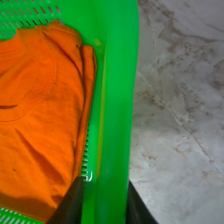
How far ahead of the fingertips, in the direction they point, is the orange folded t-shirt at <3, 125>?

around 6.8 centimetres

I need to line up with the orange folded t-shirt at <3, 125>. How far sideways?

left: 12.4 centimetres

